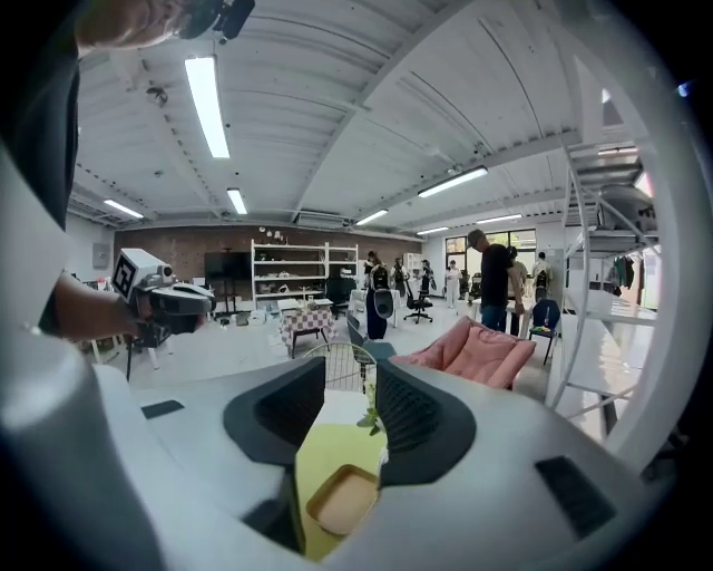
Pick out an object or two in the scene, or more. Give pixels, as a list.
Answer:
- container (343, 497)

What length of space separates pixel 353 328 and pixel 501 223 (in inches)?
216.13

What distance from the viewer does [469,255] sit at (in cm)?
472.3

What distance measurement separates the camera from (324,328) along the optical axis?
239.4 cm

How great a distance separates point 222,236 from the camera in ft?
12.777

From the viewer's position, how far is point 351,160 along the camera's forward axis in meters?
2.278

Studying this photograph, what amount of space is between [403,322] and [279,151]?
399.9cm

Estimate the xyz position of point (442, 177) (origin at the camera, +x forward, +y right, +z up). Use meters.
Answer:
(2.503, 1.608, 1.793)

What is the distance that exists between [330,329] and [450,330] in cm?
170.4

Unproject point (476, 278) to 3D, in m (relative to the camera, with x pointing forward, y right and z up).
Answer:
(4.850, 4.128, 0.036)

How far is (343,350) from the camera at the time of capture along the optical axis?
2539 mm

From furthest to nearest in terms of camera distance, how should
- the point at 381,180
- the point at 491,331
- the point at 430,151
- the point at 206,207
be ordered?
1. the point at 206,207
2. the point at 381,180
3. the point at 430,151
4. the point at 491,331

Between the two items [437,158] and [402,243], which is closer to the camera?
[437,158]

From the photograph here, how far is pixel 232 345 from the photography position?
2411 mm

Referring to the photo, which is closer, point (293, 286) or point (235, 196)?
point (235, 196)

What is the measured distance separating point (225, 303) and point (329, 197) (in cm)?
389.8

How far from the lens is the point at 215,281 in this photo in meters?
3.746

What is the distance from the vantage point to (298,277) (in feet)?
15.081
